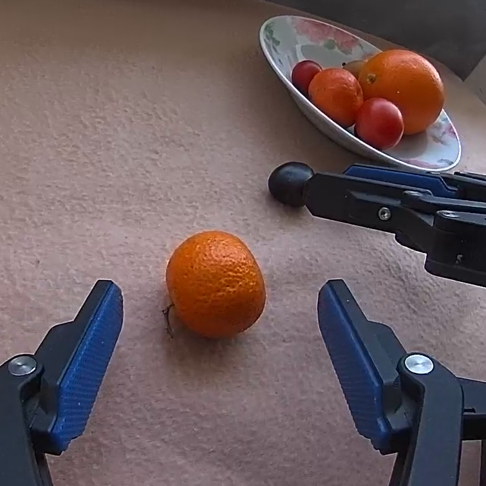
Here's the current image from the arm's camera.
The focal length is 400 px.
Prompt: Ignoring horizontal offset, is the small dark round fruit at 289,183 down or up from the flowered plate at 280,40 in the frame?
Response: Down

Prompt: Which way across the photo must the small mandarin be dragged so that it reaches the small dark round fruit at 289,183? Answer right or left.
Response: Right

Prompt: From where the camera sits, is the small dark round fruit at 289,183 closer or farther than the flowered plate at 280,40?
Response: Closer

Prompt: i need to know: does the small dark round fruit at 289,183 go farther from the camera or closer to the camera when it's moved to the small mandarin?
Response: Closer

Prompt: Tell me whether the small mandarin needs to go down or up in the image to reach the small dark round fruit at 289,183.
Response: Up

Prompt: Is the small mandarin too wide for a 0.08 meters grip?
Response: No

